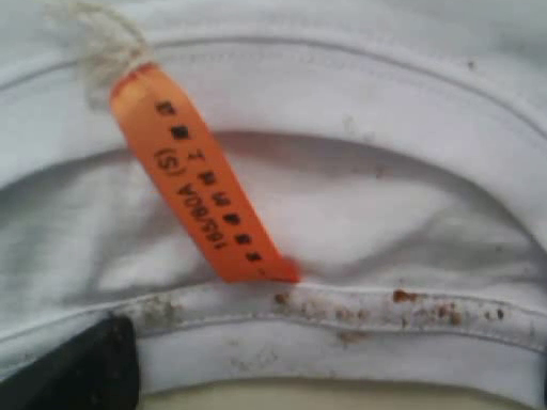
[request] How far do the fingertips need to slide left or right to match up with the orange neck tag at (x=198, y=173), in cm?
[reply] 2.8 centimeters left
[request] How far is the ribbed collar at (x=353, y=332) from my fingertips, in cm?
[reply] 0.6 centimeters
